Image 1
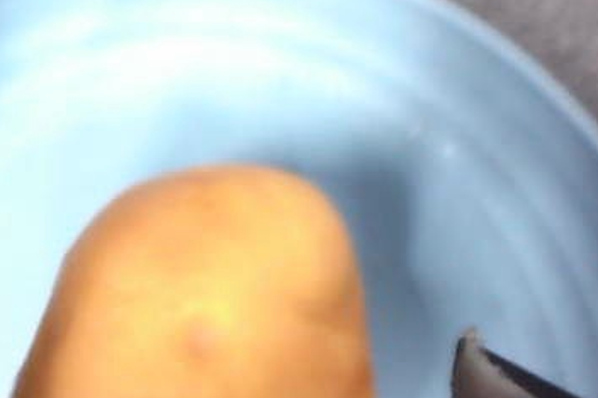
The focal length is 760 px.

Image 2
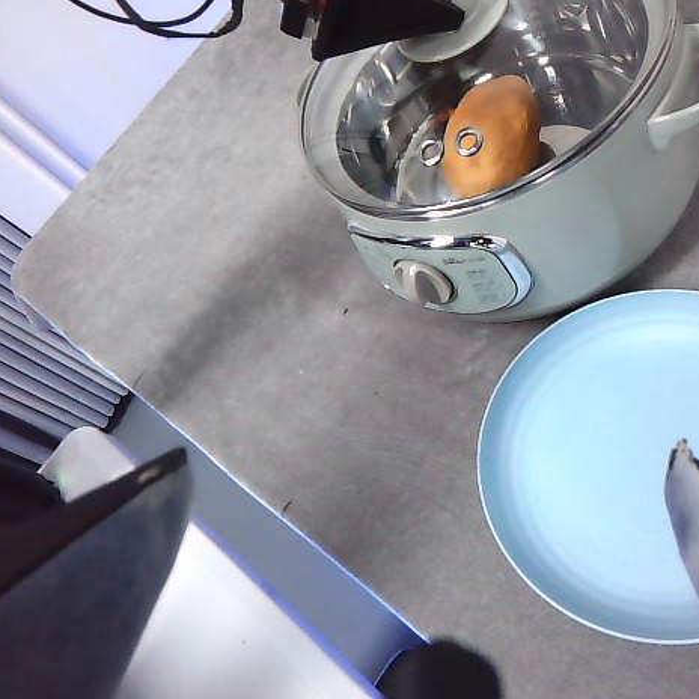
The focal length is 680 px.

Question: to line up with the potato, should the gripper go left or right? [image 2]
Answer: Right.

